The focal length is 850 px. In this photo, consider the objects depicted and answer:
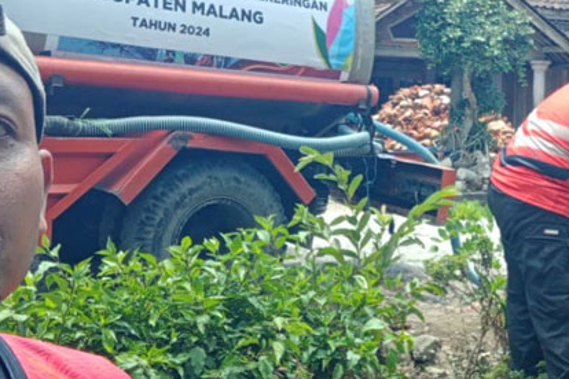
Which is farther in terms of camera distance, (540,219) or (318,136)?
(318,136)

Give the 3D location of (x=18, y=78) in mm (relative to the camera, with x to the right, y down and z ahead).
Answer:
(-359, -150, 1154)

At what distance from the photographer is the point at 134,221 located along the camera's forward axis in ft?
17.8

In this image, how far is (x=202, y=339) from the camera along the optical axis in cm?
327

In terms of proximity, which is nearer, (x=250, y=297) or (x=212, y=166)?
(x=250, y=297)

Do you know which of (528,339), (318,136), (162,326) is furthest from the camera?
(318,136)

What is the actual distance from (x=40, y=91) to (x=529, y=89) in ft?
59.3

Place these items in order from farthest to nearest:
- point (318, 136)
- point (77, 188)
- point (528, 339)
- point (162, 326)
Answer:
point (318, 136), point (77, 188), point (528, 339), point (162, 326)

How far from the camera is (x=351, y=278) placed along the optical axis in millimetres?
3788

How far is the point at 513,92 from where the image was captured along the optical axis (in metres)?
18.3

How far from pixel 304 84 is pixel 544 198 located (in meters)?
2.47

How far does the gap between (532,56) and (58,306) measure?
15.4 m

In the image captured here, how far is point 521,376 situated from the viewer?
4.01 m

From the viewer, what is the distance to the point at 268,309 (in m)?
3.41

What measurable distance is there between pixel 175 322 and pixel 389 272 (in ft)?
12.6

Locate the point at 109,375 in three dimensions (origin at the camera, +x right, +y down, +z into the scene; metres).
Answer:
(-0.27, 0.29, 1.35)

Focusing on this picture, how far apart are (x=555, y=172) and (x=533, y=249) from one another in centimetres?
36

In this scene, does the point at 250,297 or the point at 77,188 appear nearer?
the point at 250,297

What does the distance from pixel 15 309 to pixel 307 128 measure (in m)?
3.75

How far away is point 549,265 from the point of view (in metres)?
3.77

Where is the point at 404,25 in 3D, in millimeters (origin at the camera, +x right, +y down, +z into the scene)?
(2355, -3216, 16439)

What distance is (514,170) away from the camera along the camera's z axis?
3939 mm

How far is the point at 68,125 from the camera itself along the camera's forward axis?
505 cm
